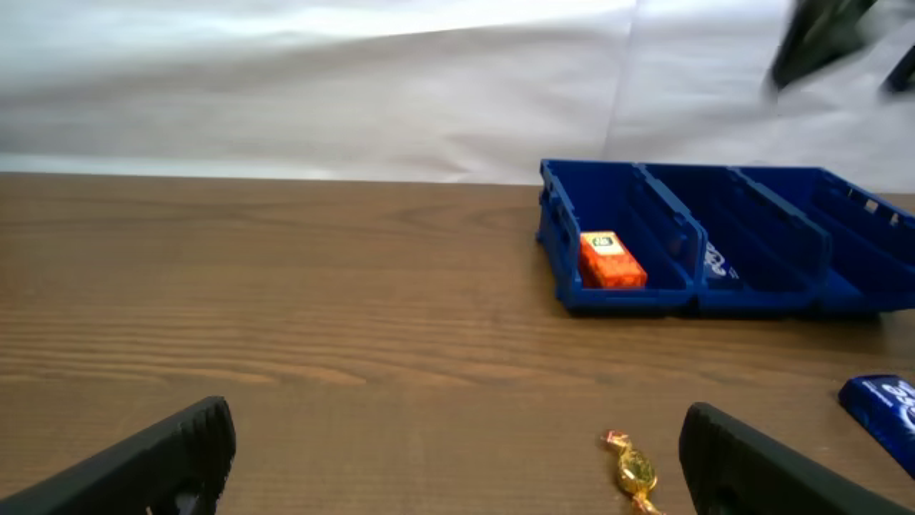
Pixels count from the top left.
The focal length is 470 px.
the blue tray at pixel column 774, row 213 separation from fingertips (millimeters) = 419
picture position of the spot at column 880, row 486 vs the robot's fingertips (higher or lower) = lower
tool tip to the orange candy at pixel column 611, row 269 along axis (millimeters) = 264
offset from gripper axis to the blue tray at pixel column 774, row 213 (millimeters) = right by 262, down by 69
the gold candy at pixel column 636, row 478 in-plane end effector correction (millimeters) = right by 98, down by 148
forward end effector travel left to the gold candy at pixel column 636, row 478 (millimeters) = 110
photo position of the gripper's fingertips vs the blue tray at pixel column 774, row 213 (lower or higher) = lower
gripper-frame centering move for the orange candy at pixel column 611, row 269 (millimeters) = right by 114, down by 99
